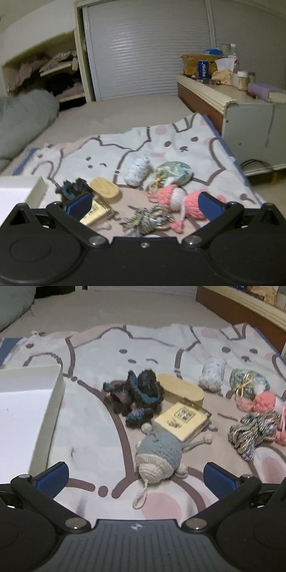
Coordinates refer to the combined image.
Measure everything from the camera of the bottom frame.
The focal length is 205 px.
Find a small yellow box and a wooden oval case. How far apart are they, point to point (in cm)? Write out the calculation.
Small yellow box: at (180, 420), depth ≈ 26.9 cm
Wooden oval case: at (181, 388), depth ≈ 32.8 cm
Difference in the image plane ≈ 5.5 cm
Depth difference = 32.8 - 26.9 = 5.9 cm
Total distance = √(difference in the image plane² + depth difference²) = √(5.5² + 5.9²) = 8.1 cm
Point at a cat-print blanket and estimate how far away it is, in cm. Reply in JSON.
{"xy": [93, 435], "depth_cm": 27.6}
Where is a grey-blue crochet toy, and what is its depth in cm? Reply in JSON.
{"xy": [158, 452], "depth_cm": 21.1}
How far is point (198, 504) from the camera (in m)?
0.206
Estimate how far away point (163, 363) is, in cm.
41.4
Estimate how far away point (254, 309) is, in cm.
50.6
